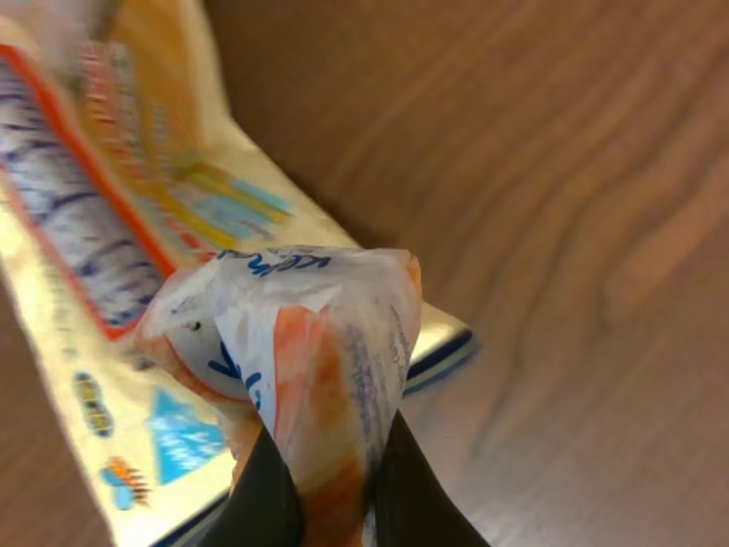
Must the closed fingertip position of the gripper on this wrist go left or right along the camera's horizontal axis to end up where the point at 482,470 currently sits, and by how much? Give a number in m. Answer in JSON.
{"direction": "right", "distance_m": 0.053}

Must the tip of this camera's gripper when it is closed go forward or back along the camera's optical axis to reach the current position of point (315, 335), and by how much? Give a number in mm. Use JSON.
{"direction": "back", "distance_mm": 23}

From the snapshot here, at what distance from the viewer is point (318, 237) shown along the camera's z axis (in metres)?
0.153

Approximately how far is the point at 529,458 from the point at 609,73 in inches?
6.08

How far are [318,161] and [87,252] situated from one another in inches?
3.73

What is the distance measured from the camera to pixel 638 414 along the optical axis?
0.203m

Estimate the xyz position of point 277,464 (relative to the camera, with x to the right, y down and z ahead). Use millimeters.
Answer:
(-13, 28, 71)

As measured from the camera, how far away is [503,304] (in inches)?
7.69

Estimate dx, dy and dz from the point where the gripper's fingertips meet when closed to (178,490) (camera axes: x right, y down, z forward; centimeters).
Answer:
(-4.5, 2.8, 4.3)

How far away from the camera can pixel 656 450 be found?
0.670ft

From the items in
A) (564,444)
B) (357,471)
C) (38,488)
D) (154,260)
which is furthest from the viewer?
(564,444)

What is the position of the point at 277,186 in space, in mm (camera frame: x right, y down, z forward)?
(-29, -29, 163)

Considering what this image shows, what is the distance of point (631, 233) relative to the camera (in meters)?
0.203

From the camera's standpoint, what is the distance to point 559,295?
7.82 inches

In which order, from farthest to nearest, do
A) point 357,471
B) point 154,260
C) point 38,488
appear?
point 38,488
point 154,260
point 357,471

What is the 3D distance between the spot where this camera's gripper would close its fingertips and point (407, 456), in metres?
0.027

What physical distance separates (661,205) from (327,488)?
191 millimetres

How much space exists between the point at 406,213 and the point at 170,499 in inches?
4.94

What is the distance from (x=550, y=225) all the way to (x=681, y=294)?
2.37 inches

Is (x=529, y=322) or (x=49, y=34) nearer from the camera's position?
(x=49, y=34)

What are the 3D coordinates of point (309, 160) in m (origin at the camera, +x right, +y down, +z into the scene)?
(-0.021, -0.043, 0.185)

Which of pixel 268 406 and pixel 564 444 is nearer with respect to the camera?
pixel 268 406

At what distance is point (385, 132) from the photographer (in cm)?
18.9

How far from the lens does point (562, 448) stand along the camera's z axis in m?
0.199

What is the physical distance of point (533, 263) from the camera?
0.647 feet

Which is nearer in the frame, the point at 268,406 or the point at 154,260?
the point at 268,406

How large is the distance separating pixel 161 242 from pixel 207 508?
0.081 metres
